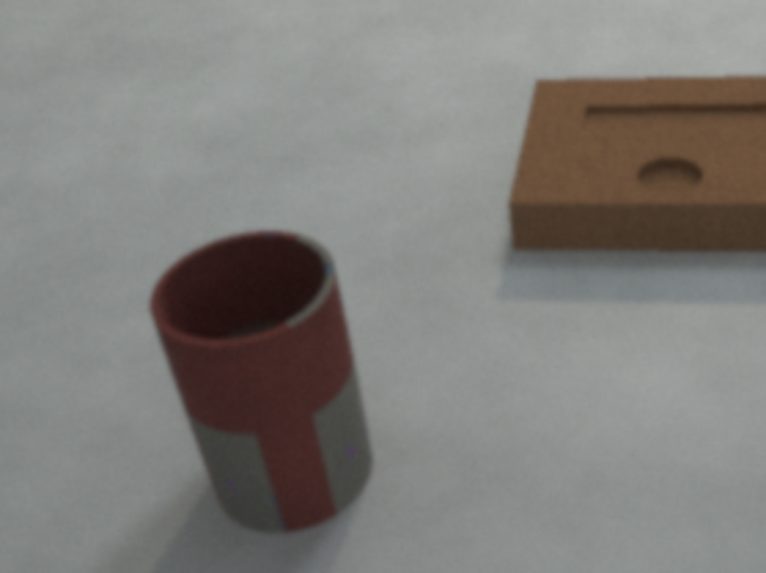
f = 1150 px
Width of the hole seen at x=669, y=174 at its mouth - 0.025 meters
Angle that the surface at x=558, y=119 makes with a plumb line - 90°
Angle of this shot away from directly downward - 53°
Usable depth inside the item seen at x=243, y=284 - 0.070 meters
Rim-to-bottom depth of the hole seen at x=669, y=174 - 0.006 meters
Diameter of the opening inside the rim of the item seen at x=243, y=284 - 0.047 meters
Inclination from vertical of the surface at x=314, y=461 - 1°
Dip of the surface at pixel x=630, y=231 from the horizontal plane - 90°
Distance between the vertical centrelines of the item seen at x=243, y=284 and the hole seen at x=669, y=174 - 0.179 meters
